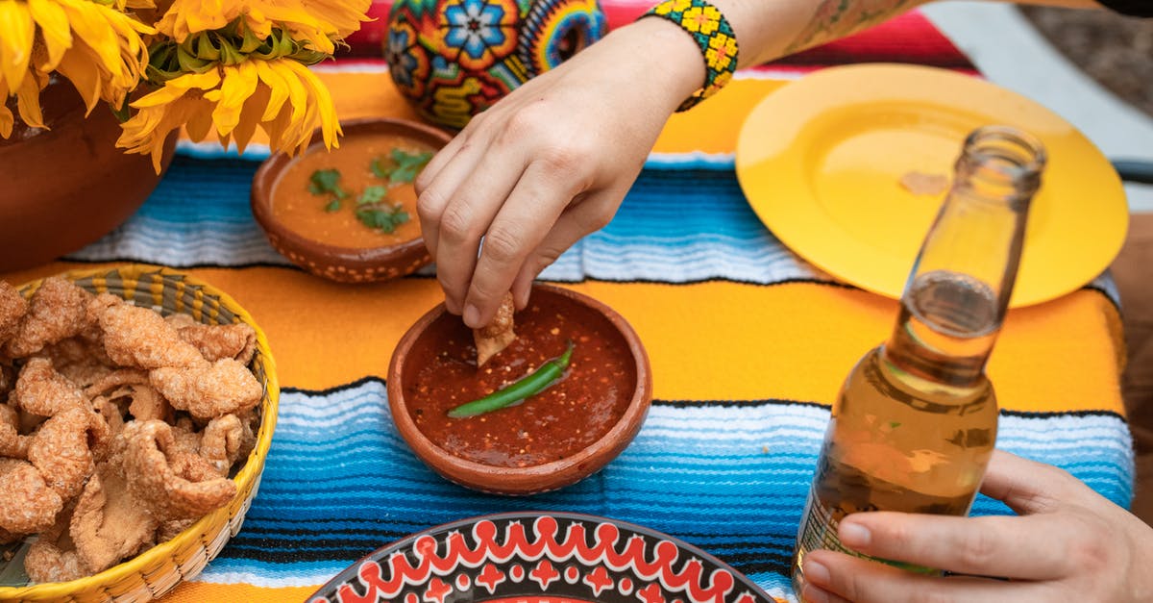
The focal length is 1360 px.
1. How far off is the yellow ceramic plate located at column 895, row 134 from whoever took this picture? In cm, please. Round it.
approx. 86 centimetres
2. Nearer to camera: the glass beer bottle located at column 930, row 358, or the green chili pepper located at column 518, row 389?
the glass beer bottle
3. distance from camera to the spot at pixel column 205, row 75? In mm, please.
approx. 550 millimetres
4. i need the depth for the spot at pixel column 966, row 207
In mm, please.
approx. 511 millimetres
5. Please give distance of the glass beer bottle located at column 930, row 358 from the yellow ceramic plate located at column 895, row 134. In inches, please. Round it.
approx. 14 inches
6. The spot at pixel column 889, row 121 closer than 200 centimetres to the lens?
yes
